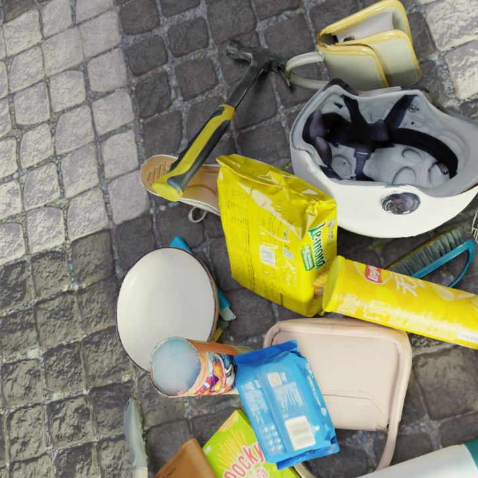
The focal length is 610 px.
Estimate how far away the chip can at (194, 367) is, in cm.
79.5
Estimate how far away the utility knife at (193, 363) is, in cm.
92.0
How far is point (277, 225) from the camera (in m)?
0.770
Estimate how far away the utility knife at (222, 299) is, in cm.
93.8
